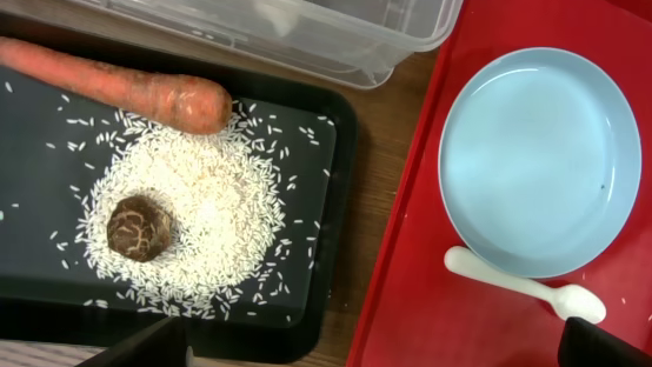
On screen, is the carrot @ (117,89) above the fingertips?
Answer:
Yes.
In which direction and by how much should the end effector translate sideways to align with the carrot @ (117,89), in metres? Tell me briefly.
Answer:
Measured left/right from the fingertips, the carrot @ (117,89) sits 0.162 m left.
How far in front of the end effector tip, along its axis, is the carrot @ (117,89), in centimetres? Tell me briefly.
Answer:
The along-axis distance from the fingertips to the carrot @ (117,89) works out to 17.1 cm.
